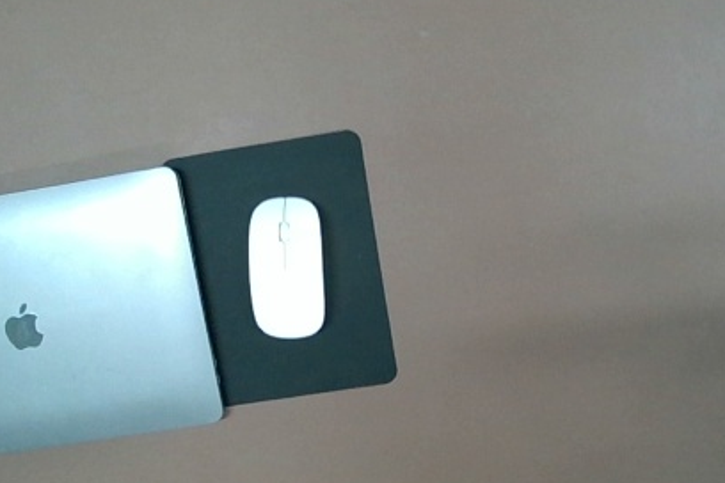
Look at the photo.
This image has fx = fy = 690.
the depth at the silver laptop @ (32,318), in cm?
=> 55.8 cm
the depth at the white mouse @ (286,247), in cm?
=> 54.1 cm
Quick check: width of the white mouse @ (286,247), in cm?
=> 5.8 cm
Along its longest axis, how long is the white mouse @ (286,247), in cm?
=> 11.2 cm
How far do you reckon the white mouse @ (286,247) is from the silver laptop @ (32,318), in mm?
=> 219 mm
